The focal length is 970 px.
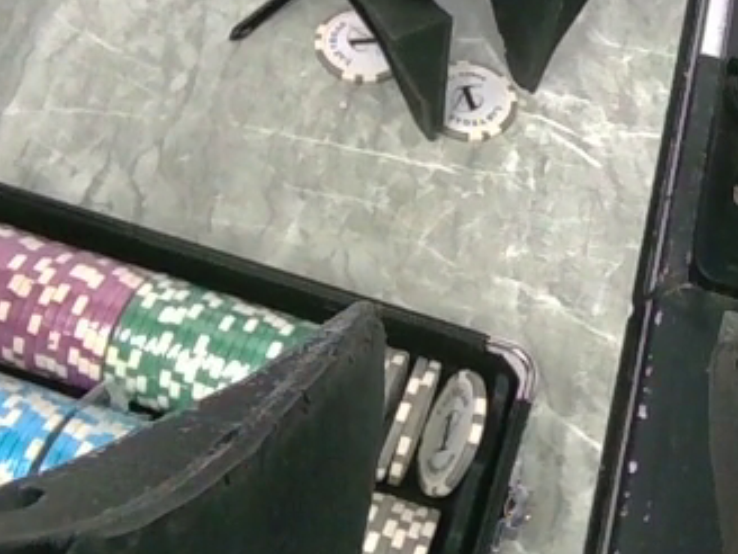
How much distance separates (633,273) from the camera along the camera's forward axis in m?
0.367

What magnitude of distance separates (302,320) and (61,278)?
70 millimetres

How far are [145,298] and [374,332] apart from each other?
0.596 ft

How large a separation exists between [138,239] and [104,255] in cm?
1.3

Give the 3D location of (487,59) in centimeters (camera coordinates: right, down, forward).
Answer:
(5.1, -9.3, 41.3)

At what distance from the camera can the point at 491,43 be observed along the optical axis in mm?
416

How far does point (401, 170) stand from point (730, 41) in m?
0.163

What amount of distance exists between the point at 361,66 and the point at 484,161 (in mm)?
65

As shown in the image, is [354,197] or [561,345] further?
[354,197]

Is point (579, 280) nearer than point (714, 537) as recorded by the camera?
No

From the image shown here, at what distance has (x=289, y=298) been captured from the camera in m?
0.324

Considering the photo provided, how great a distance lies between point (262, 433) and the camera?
0.099 metres

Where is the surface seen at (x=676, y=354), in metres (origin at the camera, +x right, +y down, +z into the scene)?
(0.114, 0.029, 0.350)

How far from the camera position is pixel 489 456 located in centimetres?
29.6

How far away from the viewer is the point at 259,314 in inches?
12.23

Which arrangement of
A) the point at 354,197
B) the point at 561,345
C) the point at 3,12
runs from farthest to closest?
the point at 3,12 → the point at 354,197 → the point at 561,345

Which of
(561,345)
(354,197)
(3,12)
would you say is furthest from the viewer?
(3,12)

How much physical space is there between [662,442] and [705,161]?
123 millimetres

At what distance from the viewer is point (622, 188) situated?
1.261 feet

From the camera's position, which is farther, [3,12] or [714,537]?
[3,12]

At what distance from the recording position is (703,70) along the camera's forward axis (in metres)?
0.410

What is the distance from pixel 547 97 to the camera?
0.404 metres

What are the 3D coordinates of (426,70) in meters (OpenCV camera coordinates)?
(0.021, -0.073, 0.343)
